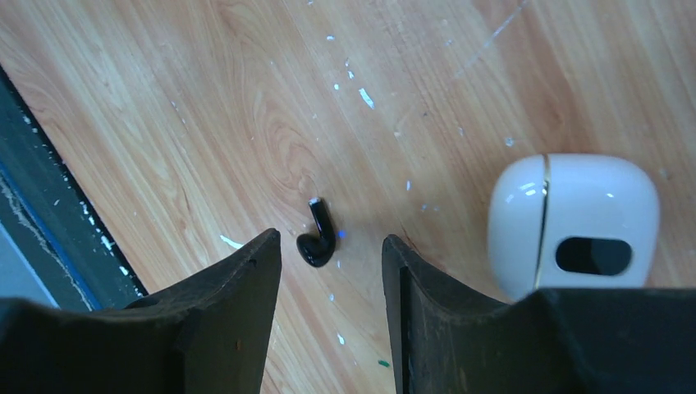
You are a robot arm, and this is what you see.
<question>Please check if the fingers are aligned to the shiny black earbud located at [315, 246] within 4 cm.
[A] Yes
[B] No</question>
<answer>[A] Yes</answer>
